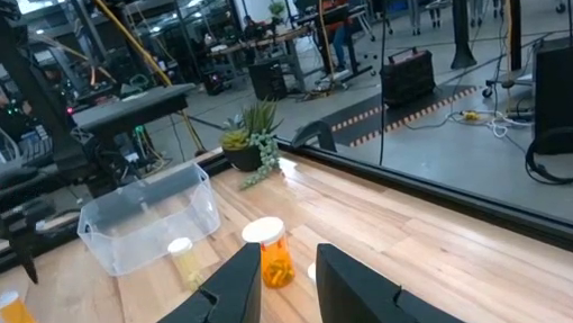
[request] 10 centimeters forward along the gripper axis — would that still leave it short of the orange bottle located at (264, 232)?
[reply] Yes
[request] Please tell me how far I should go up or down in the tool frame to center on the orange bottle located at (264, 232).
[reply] Down: 11.6 centimeters
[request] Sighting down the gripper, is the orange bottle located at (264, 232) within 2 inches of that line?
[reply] No
